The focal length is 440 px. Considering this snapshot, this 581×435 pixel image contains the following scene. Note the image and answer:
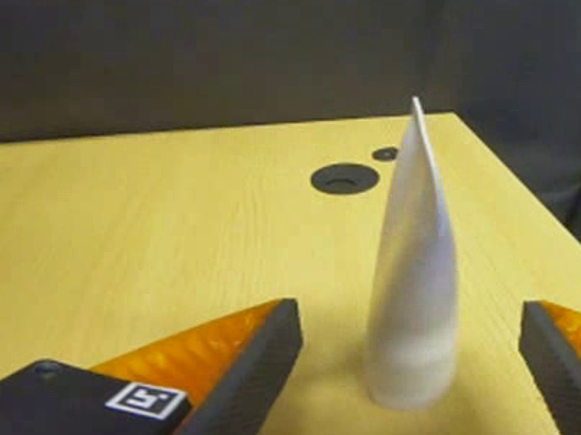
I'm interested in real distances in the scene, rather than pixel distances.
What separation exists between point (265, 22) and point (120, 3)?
14.5 cm

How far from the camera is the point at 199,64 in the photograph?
38.8 centimetres

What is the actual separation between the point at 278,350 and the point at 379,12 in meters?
0.347

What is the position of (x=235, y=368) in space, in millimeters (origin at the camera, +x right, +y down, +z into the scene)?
(-17, 45, 107)

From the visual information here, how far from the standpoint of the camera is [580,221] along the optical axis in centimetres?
58.0

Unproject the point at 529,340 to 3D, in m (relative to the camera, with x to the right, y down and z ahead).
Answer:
(0.076, 0.050, 0.125)

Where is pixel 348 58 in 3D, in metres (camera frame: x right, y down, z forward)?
(0.050, -0.172, 0.391)

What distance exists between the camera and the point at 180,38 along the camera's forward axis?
36.4 cm

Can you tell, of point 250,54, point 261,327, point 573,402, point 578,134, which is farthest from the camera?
point 578,134

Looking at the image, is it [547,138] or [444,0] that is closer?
[444,0]

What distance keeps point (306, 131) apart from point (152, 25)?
20.0cm

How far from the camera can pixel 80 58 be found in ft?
1.210

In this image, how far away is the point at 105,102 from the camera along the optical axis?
1.363ft

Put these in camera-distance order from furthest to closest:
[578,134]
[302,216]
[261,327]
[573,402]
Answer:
[578,134] → [302,216] → [261,327] → [573,402]

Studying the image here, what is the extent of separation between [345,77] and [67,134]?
32.9 centimetres

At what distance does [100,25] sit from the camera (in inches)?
13.52

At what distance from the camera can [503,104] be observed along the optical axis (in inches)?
17.12

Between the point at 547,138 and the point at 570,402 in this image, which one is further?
the point at 547,138

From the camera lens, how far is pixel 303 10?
13.75 inches

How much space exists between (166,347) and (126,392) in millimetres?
34

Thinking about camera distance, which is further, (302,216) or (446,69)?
(446,69)

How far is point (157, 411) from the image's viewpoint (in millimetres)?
79

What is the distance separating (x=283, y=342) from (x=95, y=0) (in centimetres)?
37.2
